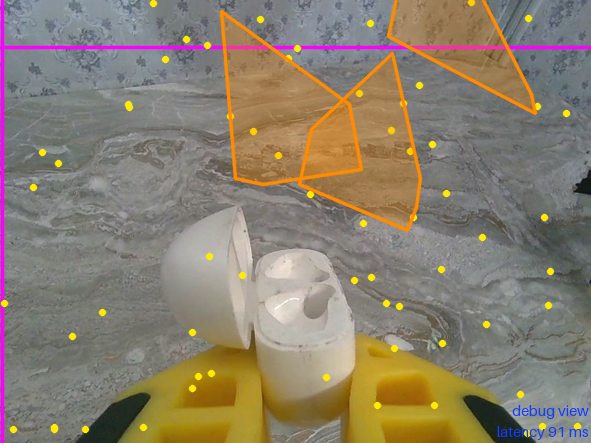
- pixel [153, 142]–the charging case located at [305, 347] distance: 36.3 centimeters
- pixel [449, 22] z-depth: 65.6 centimeters
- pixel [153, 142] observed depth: 37.7 centimeters
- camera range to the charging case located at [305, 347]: 6.2 centimeters
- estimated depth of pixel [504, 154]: 47.9 centimeters
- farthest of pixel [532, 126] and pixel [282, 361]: pixel [532, 126]
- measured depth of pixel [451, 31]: 67.5 centimeters
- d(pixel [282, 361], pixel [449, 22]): 76.4 centimeters
